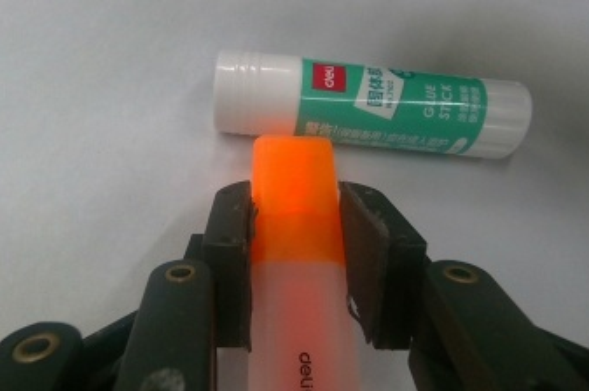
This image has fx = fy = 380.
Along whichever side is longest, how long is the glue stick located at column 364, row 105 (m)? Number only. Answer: 0.097
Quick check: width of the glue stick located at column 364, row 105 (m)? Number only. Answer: 0.024
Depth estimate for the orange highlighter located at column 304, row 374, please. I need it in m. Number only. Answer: 0.073
